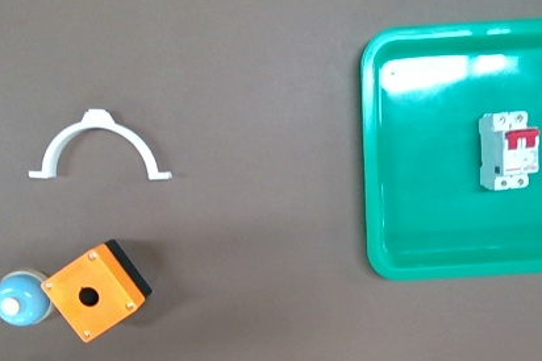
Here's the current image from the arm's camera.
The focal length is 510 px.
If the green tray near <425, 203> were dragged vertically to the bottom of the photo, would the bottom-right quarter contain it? yes
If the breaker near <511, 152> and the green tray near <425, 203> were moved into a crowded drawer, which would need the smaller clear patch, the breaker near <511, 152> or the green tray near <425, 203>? the breaker
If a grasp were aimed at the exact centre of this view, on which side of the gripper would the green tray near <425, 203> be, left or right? right
